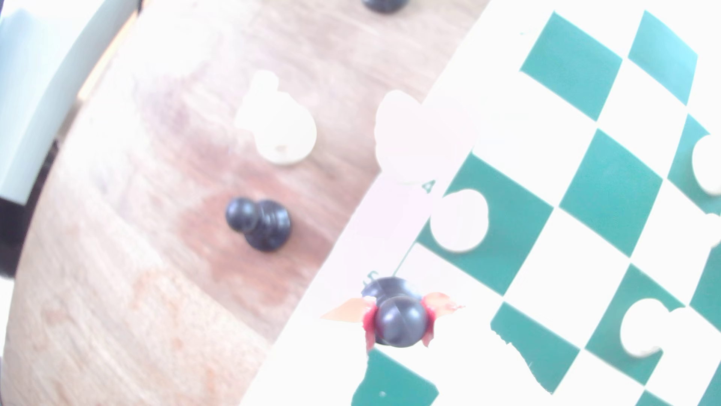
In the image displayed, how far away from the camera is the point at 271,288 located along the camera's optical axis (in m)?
0.162

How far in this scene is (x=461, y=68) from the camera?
0.164m

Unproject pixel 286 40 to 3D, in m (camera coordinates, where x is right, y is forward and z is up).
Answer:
(-0.038, 0.174, 0.070)

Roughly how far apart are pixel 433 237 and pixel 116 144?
14.5cm

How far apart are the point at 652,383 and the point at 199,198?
19.5cm

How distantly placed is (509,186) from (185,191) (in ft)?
0.404

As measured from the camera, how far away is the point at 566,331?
14.8 centimetres

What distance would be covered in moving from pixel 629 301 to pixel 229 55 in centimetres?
18.8

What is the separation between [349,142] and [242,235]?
0.052 meters

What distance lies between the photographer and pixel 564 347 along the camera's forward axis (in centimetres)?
14.7

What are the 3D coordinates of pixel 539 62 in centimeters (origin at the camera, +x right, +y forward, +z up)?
(6.2, 16.2, 5.8)

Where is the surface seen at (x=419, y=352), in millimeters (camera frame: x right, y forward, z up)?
(14, 154, -48)

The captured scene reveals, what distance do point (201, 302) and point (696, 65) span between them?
24.1cm

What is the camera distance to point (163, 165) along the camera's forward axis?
173 mm

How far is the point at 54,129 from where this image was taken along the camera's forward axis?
8.83 inches

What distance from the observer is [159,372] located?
0.162 meters

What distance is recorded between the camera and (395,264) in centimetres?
15.8

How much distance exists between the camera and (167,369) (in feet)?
0.531
